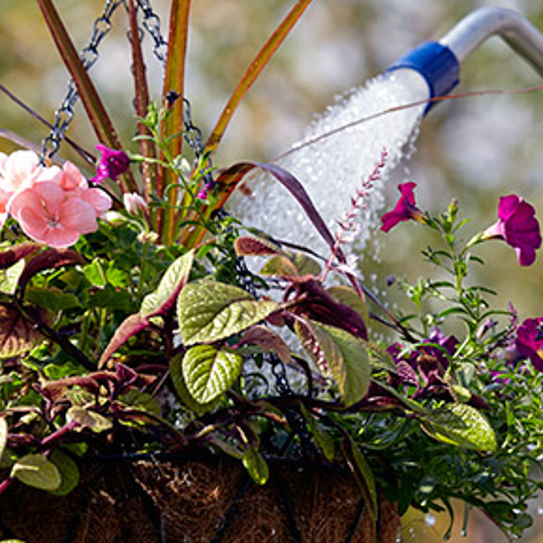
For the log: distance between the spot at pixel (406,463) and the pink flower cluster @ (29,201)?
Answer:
Around 0.33 m.
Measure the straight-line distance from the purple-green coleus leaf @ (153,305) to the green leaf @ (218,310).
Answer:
Around 0.05 m.
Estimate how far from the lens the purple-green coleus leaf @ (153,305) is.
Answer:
Around 1.34 m.
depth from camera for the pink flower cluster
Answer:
Around 1.39 m.
